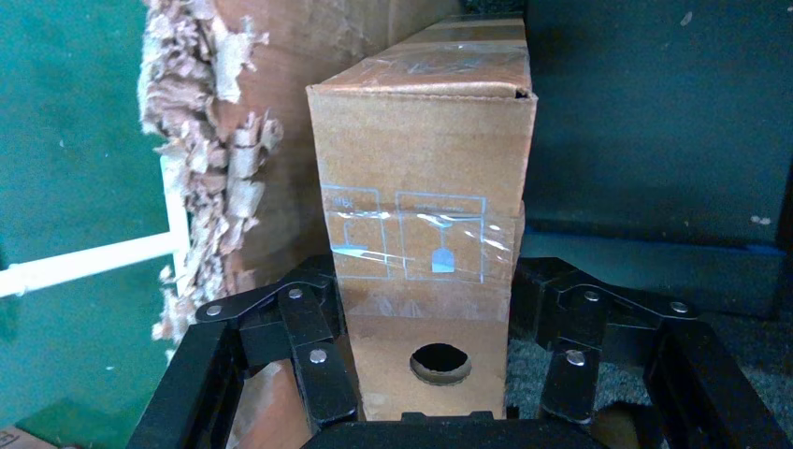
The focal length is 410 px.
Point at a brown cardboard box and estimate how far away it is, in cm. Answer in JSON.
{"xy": [422, 116], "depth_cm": 10.2}
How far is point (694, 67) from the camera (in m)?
0.250
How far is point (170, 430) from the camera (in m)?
0.077
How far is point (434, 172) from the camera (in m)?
0.110
